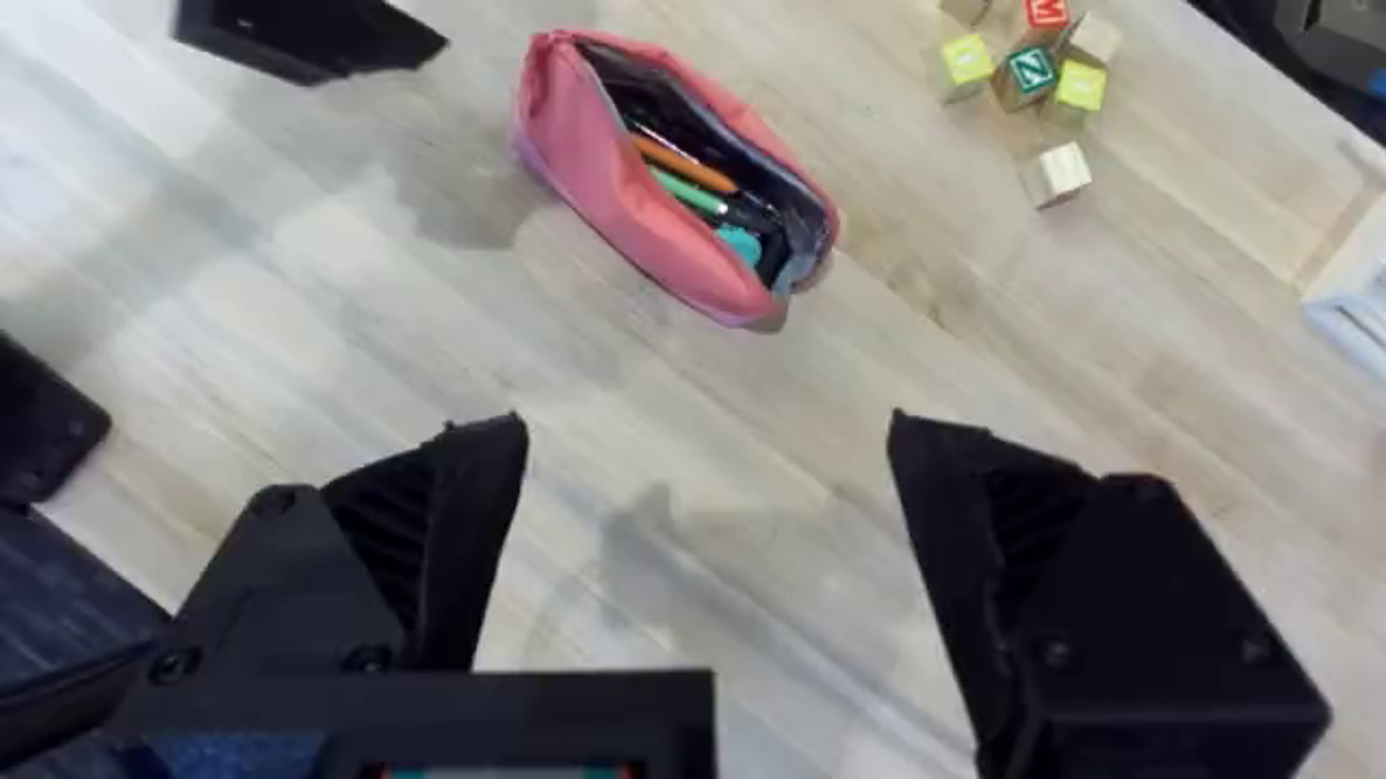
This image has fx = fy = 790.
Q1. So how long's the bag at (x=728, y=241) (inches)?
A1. Approximately 8.8 in.

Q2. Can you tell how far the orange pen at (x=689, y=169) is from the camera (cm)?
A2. Approximately 50.1 cm.

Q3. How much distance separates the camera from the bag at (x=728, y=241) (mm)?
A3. Approximately 505 mm.

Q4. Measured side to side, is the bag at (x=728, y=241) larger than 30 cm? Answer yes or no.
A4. No.

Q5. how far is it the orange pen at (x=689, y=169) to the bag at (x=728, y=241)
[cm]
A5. Approximately 5.1 cm.

